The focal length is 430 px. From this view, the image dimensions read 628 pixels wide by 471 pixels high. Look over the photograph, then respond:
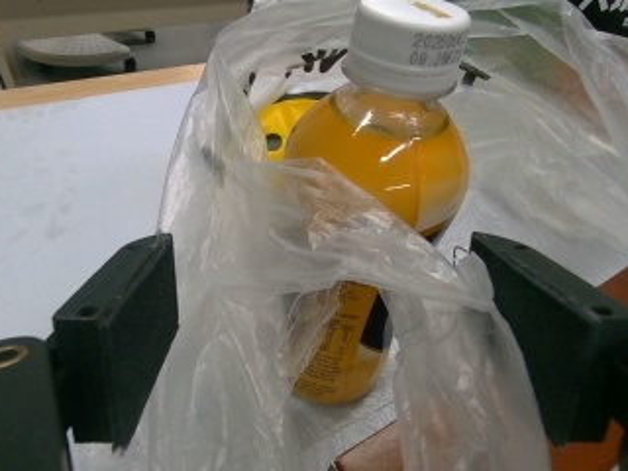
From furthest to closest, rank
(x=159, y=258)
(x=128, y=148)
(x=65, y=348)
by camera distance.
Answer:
1. (x=128, y=148)
2. (x=159, y=258)
3. (x=65, y=348)

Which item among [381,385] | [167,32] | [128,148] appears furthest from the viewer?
[167,32]

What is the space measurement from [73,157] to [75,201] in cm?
5.5

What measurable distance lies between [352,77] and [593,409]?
0.09 meters

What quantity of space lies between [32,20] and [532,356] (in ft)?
4.79

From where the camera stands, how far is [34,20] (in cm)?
111.7

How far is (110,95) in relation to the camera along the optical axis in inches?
15.44

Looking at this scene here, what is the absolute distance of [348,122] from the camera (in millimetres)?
121

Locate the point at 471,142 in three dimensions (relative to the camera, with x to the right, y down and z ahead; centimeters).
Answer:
(9.4, -5.6, 26.5)

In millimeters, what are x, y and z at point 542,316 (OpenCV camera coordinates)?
(40, 14, 79)

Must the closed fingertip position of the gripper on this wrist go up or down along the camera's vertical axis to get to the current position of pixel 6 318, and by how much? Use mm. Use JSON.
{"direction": "down", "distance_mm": 36}

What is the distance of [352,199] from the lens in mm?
95

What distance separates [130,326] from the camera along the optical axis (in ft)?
0.23

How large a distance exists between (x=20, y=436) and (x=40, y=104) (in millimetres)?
410

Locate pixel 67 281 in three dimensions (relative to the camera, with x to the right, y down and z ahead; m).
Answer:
(-0.141, 0.026, 0.232)

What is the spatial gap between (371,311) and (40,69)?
1956 millimetres

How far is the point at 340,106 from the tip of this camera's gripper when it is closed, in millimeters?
46

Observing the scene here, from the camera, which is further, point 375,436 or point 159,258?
point 375,436

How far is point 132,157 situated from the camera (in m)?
0.33

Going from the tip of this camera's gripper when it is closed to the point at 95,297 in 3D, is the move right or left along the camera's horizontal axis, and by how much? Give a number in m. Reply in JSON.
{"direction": "left", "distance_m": 0.036}

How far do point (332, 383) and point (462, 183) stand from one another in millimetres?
106

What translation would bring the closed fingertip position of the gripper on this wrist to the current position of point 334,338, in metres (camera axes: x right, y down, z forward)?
(0.008, 0.034, 0.057)

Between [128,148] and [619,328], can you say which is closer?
[619,328]

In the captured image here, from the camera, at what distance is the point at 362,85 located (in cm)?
11.5

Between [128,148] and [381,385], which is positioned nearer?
[381,385]

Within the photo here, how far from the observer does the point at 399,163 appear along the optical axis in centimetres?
12.0

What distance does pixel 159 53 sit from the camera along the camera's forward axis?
1.84 m
